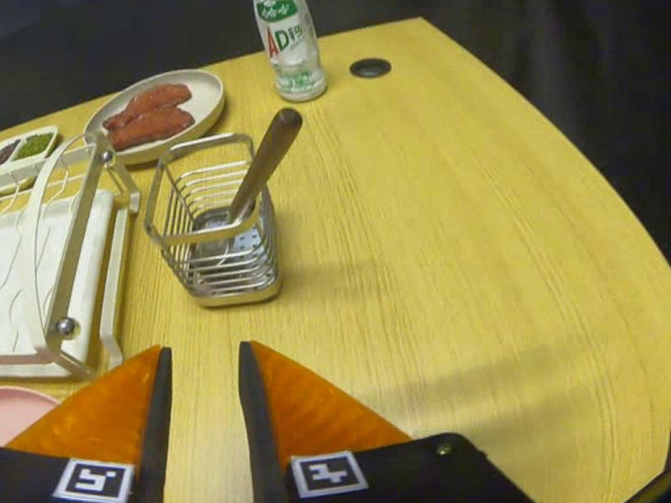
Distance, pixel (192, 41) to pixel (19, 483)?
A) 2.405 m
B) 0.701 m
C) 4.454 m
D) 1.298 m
B) 0.701 m

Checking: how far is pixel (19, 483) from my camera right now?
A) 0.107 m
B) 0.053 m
B) 0.053 m

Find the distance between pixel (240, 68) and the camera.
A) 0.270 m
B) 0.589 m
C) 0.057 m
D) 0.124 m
B) 0.589 m

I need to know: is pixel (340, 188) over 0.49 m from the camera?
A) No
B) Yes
A) No

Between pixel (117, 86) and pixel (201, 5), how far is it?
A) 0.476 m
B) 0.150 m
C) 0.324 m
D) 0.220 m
D) 0.220 m

